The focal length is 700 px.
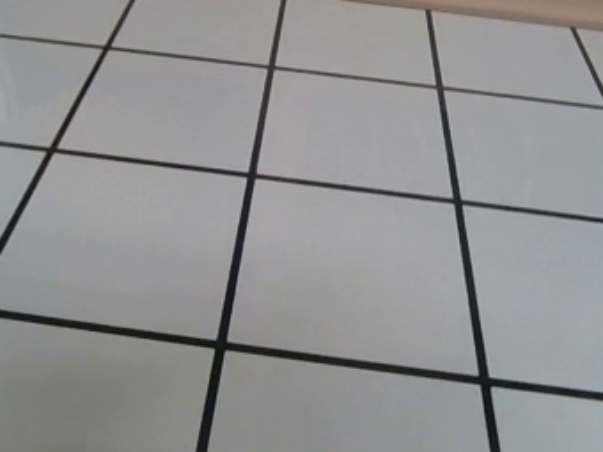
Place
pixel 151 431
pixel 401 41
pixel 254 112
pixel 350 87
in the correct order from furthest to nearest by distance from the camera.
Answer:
pixel 401 41, pixel 350 87, pixel 254 112, pixel 151 431

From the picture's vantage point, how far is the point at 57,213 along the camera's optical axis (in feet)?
1.01

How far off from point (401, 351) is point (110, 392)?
0.360 feet

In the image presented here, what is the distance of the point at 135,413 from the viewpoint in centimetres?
24.3

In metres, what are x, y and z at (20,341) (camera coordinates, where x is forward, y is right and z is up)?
(0.258, -0.105, -0.043)

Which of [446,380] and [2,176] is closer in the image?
[446,380]

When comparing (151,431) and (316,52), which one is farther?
(316,52)

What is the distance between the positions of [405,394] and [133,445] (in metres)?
0.10

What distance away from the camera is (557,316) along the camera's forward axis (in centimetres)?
29.7

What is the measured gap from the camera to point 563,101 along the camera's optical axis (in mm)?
417

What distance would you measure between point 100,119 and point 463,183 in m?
0.19

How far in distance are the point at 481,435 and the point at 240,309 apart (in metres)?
0.10

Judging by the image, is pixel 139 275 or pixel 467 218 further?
pixel 467 218

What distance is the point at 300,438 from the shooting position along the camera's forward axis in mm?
245

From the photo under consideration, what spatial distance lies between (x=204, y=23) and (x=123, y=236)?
0.20m

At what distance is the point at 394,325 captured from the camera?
28.4 centimetres

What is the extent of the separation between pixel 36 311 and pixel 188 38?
0.22m

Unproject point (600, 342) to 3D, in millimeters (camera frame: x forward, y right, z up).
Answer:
(290, 118, -46)

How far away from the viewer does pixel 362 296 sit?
0.961ft

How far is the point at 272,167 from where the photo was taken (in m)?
0.35

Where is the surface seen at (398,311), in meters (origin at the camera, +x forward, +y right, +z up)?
(0.290, 0.039, -0.034)

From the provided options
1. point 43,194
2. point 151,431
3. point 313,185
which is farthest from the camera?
point 313,185

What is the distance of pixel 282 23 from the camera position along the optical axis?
451mm
